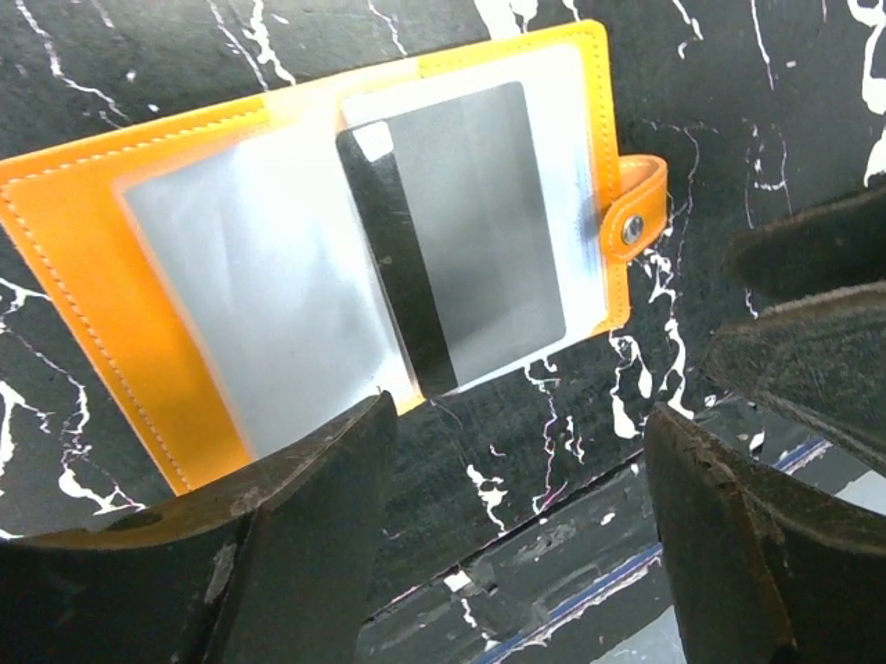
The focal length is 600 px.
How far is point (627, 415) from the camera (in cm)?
25.7
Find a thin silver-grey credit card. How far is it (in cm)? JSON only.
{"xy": [443, 180], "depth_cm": 16.6}
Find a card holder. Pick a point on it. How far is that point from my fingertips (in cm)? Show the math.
Where the fingertips would meet: at (515, 409), depth ≈ 14.9 cm
Card holder: at (321, 242), depth ≈ 15.6 cm
Ahead = object depth - fingertip depth = 15.6 - 14.9 = 0.7 cm
Right of the fingertips ≈ -5.1 cm
Down from the fingertips ≈ -4.3 cm
Distance = √(ahead² + right² + down²) = √(0.7² + (-5.1)² + (-4.3)²) = 6.7 cm
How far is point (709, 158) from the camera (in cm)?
21.7
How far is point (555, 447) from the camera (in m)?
0.247
